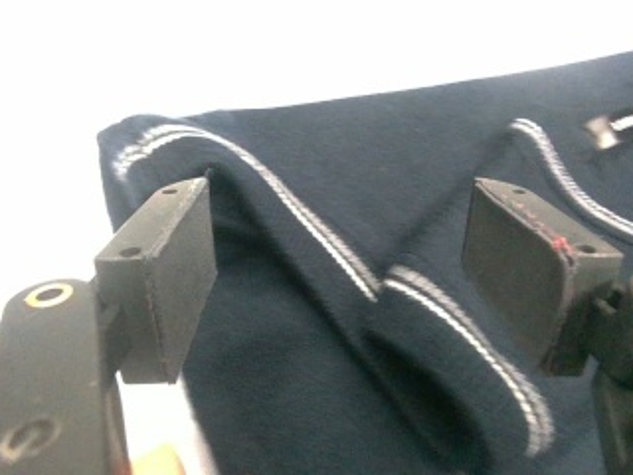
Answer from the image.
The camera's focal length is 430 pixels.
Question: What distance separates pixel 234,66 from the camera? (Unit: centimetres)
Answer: 23

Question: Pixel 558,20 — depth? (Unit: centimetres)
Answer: 37

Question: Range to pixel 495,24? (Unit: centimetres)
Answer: 33

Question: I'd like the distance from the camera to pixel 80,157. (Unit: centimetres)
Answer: 17

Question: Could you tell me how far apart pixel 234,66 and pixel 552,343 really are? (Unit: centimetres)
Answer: 20

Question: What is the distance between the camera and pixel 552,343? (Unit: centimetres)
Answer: 8

